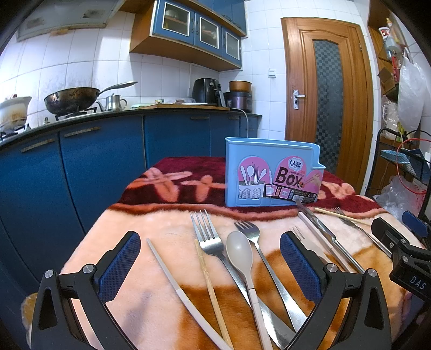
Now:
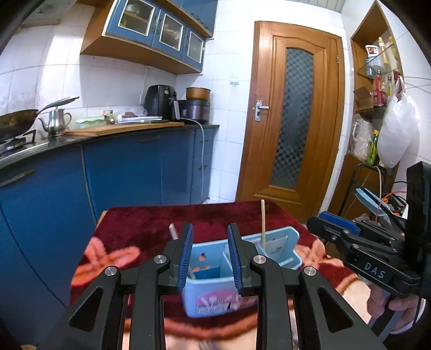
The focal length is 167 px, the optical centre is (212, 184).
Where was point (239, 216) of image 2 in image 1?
hidden
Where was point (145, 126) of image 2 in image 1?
[196, 106]
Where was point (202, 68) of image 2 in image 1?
[241, 64]
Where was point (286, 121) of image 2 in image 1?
[322, 108]
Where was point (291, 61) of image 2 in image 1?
[319, 52]
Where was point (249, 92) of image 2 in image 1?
[286, 83]
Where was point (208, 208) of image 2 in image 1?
hidden
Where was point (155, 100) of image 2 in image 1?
[202, 91]
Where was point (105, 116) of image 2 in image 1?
[158, 103]
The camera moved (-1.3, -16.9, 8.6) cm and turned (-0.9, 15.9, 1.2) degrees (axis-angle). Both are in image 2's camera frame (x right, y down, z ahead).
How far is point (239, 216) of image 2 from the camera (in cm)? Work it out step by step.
In image 1: hidden, so can't triangulate
Depth by eye ≈ 46.6 cm
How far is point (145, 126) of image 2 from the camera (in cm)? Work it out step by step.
In image 1: (196, 106)
Lens distortion: too large to triangulate
Depth by eye ≈ 68.0 cm
